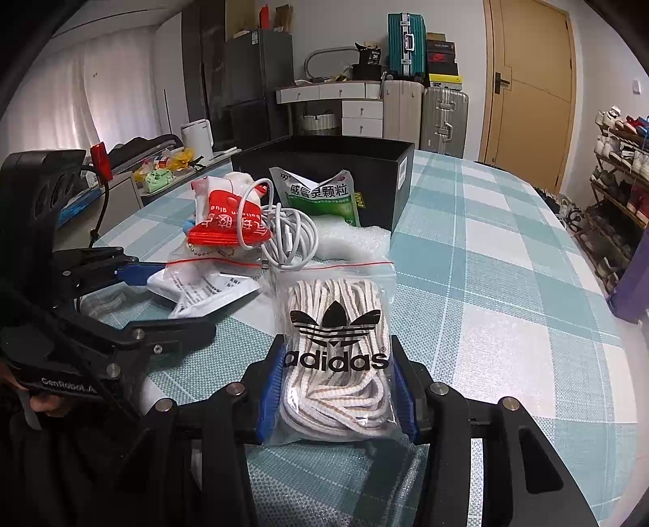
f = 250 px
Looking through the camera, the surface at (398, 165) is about 173 millimeters away.
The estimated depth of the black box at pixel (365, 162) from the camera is 181 millimeters.
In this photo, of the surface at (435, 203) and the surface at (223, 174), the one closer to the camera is the surface at (435, 203).
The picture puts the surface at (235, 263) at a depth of 166 millimeters.
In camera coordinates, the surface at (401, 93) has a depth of 1413 millimeters.
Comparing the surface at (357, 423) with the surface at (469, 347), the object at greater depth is the surface at (469, 347).
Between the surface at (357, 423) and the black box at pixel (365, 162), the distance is 178 millimeters.
